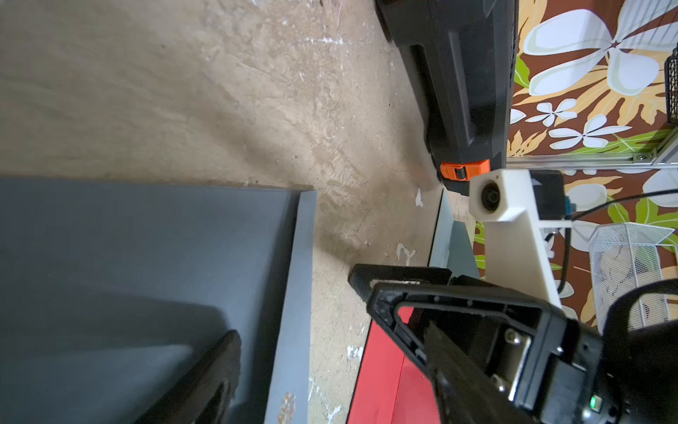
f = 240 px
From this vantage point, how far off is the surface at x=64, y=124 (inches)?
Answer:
Maybe 2.4 in.
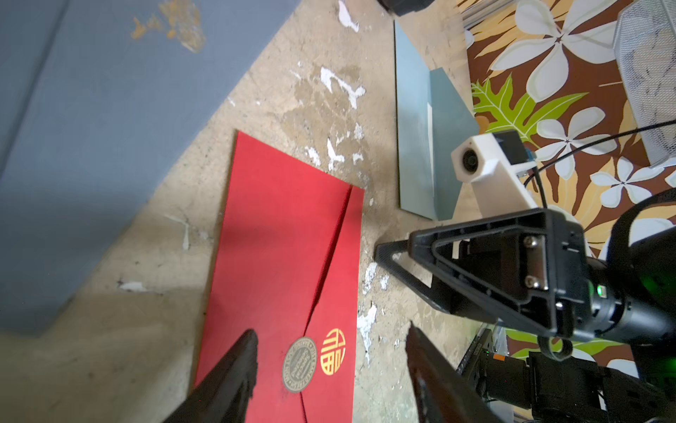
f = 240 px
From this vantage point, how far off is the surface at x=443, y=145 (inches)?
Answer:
Maybe 13.2 in.
